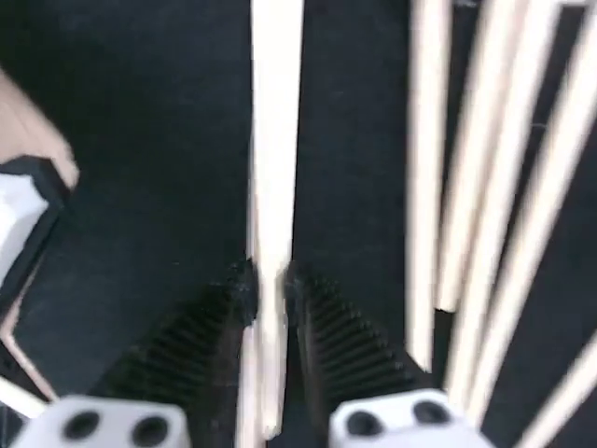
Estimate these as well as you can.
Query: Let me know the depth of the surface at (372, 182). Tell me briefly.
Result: It's roughly 11.4 cm from the lens.
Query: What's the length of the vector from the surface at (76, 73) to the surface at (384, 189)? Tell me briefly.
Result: Around 8.4 cm, point to point.
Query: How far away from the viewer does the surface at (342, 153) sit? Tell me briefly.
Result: The depth is 11.1 cm.
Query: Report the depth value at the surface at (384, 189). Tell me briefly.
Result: Estimated at 11.5 cm.
